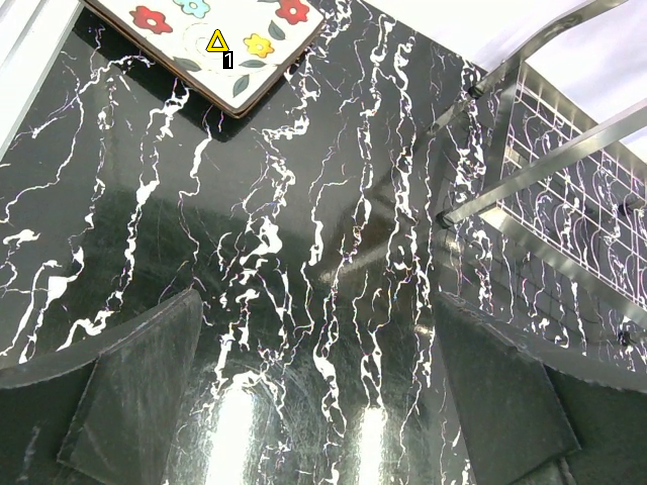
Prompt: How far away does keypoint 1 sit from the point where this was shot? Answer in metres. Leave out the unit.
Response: 0.423

